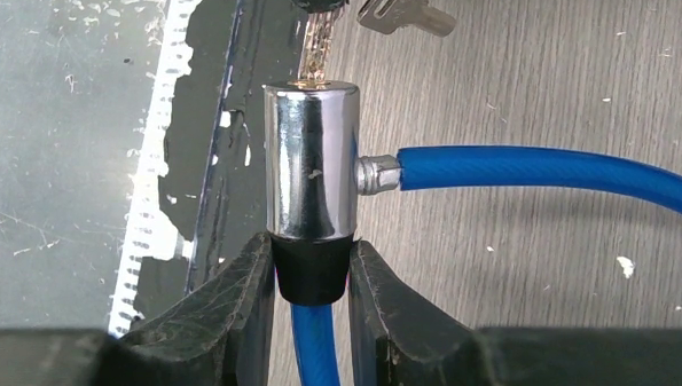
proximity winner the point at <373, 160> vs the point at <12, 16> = The point at <373, 160>
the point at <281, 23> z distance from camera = 13 inches
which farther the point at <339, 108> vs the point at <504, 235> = The point at <504, 235>
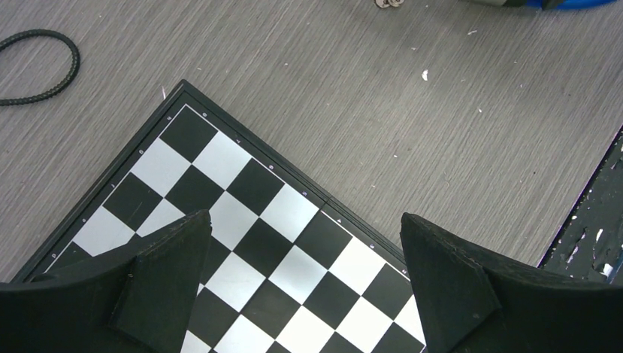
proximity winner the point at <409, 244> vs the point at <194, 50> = The point at <409, 244>
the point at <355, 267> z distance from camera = 11 inches
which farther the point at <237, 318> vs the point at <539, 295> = The point at <237, 318>
